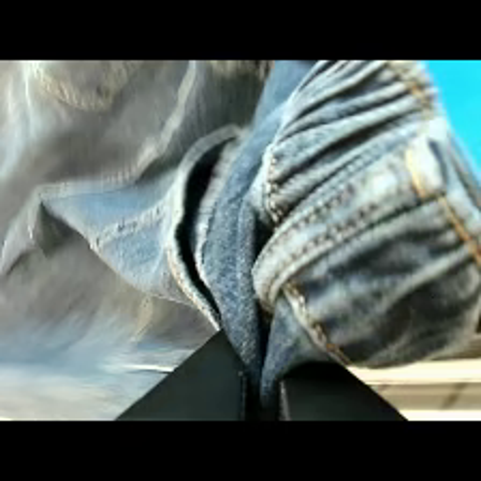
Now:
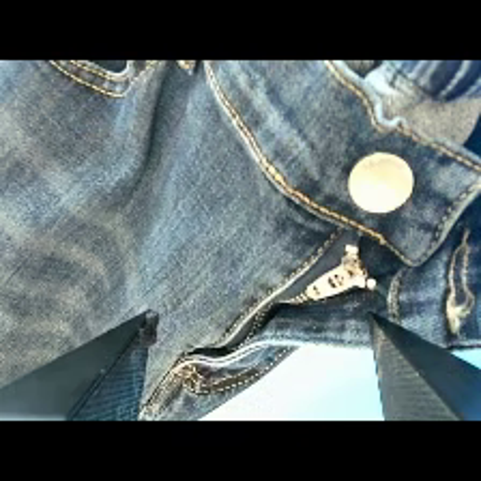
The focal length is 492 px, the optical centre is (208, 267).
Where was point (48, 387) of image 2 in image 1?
on the gripper
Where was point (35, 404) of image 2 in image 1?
on the gripper
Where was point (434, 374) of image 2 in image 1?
on the gripper
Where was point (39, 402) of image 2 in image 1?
on the gripper
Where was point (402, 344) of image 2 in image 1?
on the gripper
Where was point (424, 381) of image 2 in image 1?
on the gripper
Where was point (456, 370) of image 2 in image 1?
on the gripper
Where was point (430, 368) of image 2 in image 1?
on the gripper
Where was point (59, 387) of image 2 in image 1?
on the gripper
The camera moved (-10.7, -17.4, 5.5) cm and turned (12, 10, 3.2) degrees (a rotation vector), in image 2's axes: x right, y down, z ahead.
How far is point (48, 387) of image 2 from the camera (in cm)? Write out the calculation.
Same point in image 1: it moves with the camera, so can't triangulate
Depth ~ 11.0 cm
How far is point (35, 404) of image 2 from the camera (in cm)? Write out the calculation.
Same point in image 1: it moves with the camera, so can't triangulate
Depth ~ 10.3 cm
